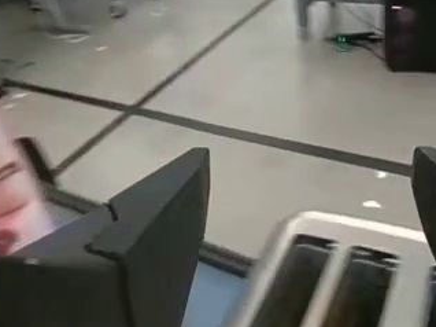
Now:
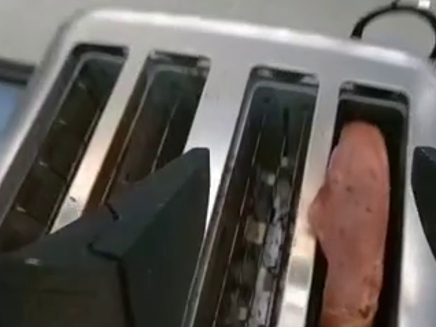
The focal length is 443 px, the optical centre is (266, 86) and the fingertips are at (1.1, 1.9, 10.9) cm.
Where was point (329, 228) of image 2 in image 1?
out of view
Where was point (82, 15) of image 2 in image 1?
[297, 215]
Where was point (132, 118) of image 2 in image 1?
[334, 297]
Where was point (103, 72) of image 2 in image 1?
[307, 258]
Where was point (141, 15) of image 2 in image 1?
[333, 217]
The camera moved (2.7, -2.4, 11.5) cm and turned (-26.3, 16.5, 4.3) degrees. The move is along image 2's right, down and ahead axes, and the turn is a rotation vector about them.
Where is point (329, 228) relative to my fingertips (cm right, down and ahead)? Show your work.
In image 1: out of view, so can't triangulate
Depth by eye: about 18.8 cm
Right of the camera = (x - centre x) * depth / focal length = (329 - 266) * 18.8 / 443 = 2.7 cm
Down from the camera = (y - centre y) * depth / focal length = (228 - 86) * 18.8 / 443 = 6.0 cm
From the fingertips = (right, down, depth) - fingertips = (2.7, 6.0, 18.8) - (1.1, 1.9, 10.9) = (1.6, 4.1, 7.9) cm
Would closing now pinch that exact spot? no
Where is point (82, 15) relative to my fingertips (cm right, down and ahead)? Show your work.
In image 1: (297, 215)
Lens distortion: small
Without the rotation = (297, 215) rotated by (26.3, -16.5, -4.3) degrees = (168, 9)
Shift in x = 168 - 82 = 86 px
Pixels from centre = 168 - 266 = -98 px
Depth = (focal length * move right - pixels from centre * move ahead) / shift = (443 * 2.7 - (-98) * 11.5) / 86 = (1196.1 - (-1127)) / 86 = 2323.1 / 86 = 27.0 cm
Right of the camera = (x - centre x) * depth / focal length = (82 - 266) * 27.0 / 443 = -11.2 cm
Down from the camera = (y - centre y) * depth / focal length = (15 - 86) * 27.0 / 443 = -4.3 cm
From the fingertips = (right, down, depth) - fingertips = (-11.2, -4.3, 27.0) - (1.1, 1.9, 10.9) = (-12.3, -6.2, 16.1) cm
Would closing now pinch that exact spot? no
